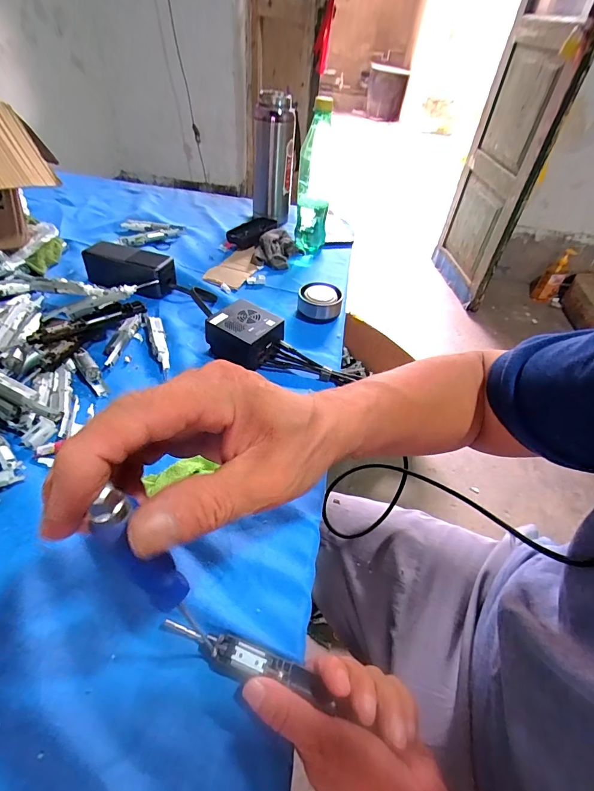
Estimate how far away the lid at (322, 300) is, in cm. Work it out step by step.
Edge pixels: (297, 301), (342, 301)
True size: about 7.0 cm
Size in pixels = 342 - 297 = 45 px
Focal length: about 380 px
Distance from the camera = focal length * true size / size in pixels = 380 * 7.0 / 45 = 59.1 cm
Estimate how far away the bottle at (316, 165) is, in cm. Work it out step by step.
Edge pixels: (320, 95), (309, 253)
True size: about 28.0 cm
Size in pixels = sqrt((320 - 309)^2 + (253 - 95)^2) = 158 px
Distance from the camera = focal length * true size / size in pixels = 380 * 28.0 / 158 = 67.3 cm
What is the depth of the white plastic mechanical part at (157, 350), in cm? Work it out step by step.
Edge pixels: (153, 316), (165, 377)
True size: about 8.1 cm
Size in pixels = sqrt((165 - 153)^2 + (377 - 316)^2) = 62 px
Distance from the camera = focal length * true size / size in pixels = 380 * 8.1 / 62 = 49.6 cm
